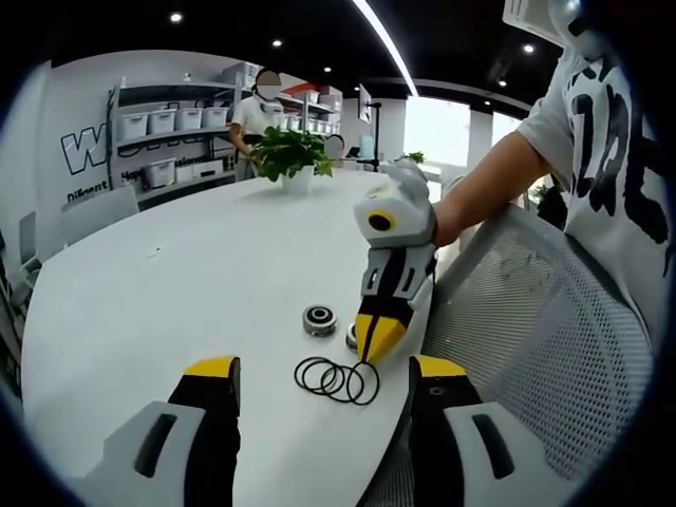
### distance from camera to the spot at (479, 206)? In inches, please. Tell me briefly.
Seen from the camera, the spot at (479, 206) lies at a depth of 10.3 inches.

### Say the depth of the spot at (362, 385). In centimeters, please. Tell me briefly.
From the lens, the spot at (362, 385) is about 20.0 centimeters away.

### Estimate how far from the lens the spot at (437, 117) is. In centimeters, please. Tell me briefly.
The z-distance from the camera to the spot at (437, 117) is 418.2 centimeters.

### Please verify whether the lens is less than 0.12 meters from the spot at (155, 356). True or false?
false

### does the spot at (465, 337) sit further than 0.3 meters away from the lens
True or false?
false

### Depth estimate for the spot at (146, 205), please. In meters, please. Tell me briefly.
The spot at (146, 205) has a depth from the camera of 1.754 meters.

